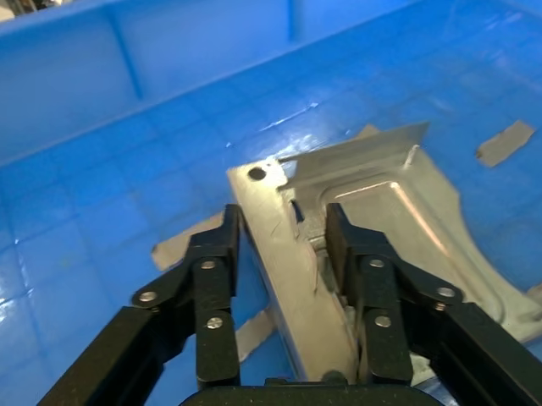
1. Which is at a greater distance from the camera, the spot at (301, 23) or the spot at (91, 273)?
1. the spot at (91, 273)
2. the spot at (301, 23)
2
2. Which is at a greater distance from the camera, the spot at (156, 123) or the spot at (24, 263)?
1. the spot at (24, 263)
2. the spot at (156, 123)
2
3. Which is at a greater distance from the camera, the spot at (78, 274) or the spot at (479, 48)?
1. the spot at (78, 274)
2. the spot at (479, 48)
2
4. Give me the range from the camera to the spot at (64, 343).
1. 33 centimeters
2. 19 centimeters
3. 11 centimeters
2
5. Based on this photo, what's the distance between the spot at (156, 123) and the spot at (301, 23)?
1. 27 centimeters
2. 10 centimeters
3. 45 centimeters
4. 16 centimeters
4
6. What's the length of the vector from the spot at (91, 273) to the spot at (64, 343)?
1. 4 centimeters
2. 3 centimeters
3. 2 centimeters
1
